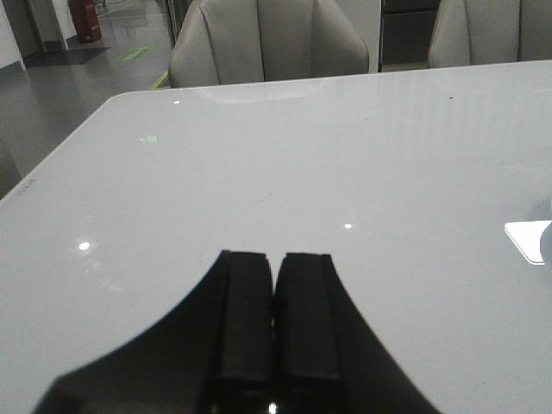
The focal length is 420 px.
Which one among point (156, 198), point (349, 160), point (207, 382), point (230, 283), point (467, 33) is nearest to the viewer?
point (207, 382)

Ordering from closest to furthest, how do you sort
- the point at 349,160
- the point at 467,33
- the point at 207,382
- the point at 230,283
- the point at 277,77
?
the point at 207,382, the point at 230,283, the point at 349,160, the point at 467,33, the point at 277,77

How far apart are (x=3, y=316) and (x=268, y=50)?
3.056 feet

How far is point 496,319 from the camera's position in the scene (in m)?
0.301

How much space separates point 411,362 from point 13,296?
32.5 centimetres

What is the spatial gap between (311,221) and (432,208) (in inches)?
4.83

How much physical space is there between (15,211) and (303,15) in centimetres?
83.8

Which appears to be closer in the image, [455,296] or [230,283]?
[230,283]

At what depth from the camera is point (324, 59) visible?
1.073m

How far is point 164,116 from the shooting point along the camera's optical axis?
0.737 metres

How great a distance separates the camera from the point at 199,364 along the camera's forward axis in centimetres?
6.8

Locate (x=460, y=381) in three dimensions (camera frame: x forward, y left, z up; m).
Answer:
(0.263, -0.113, -0.119)

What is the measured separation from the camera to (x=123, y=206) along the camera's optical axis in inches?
18.87

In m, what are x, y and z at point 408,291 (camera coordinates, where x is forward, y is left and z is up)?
(0.331, -0.103, -0.081)

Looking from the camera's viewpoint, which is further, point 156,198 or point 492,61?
point 492,61

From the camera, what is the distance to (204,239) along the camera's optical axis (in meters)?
0.413

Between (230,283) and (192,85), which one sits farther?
(192,85)

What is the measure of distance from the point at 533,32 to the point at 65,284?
3.605 feet

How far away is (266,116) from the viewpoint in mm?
698

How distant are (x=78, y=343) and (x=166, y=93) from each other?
2.072 feet

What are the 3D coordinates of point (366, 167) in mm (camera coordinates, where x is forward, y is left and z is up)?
(515, -110, 24)

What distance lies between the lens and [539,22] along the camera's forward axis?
98.9cm

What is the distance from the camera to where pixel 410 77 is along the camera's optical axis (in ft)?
2.706
